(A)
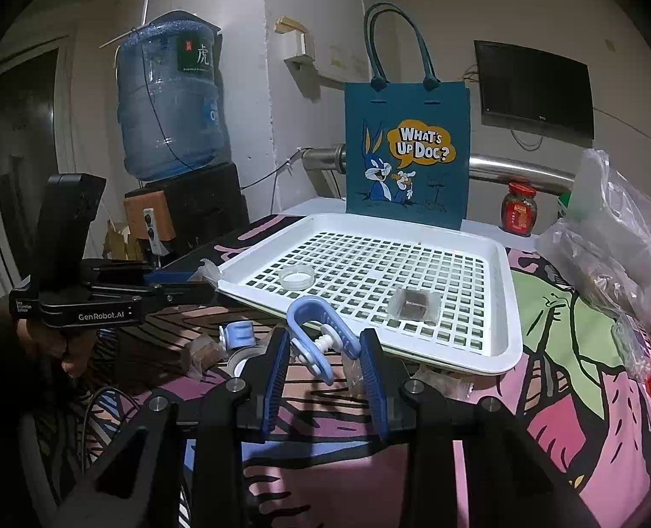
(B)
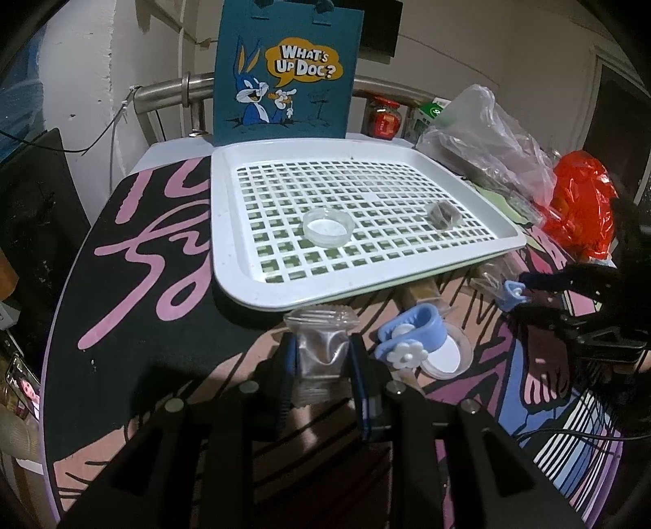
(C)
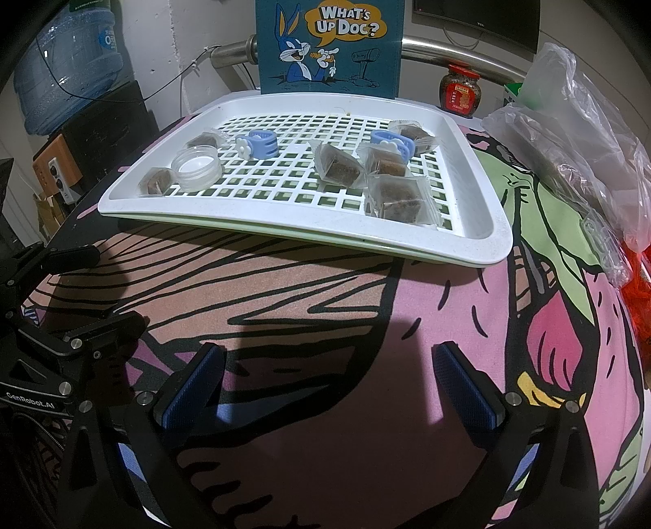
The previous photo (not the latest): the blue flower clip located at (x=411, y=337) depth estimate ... 4.9 inches
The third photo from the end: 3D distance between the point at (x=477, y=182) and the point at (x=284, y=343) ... 63.9 inches
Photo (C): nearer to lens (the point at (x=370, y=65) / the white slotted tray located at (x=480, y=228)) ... the white slotted tray located at (x=480, y=228)
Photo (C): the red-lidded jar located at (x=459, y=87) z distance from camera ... 12.4 inches
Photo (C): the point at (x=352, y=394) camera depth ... 4.0 inches
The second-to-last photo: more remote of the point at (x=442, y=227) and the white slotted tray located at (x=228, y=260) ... the point at (x=442, y=227)
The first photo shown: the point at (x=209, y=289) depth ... 8.1 inches
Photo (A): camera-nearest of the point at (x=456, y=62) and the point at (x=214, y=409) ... the point at (x=214, y=409)
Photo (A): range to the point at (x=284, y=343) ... 4.1 inches
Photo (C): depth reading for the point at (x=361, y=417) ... 3.7 inches
